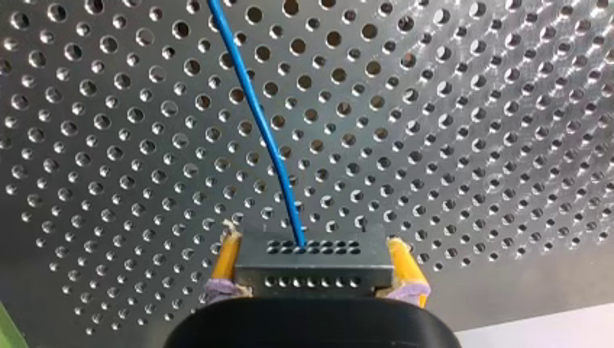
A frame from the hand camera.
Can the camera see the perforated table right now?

yes

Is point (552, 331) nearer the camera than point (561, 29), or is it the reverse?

point (561, 29)

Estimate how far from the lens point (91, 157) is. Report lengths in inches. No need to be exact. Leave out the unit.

10

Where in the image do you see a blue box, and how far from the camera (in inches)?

not in the image

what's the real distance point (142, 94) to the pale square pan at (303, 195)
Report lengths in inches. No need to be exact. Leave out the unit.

can't see any pale square pan

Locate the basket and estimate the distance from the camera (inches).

basket not visible

